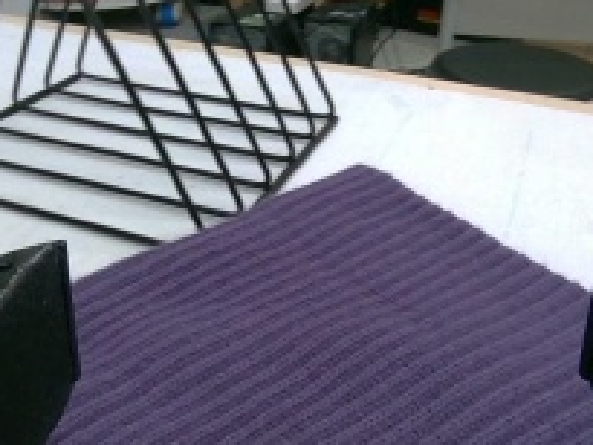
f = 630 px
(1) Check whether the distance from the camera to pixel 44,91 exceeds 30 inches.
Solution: No.
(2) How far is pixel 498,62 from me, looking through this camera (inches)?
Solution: About 48 inches from the camera.
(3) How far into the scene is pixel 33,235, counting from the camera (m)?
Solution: It's roughly 0.27 metres from the lens.
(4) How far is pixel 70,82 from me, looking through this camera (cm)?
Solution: Its depth is about 43 centimetres.
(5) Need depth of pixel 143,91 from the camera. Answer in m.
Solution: Roughly 0.42 metres.
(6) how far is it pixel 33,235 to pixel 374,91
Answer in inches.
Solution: Roughly 10 inches.
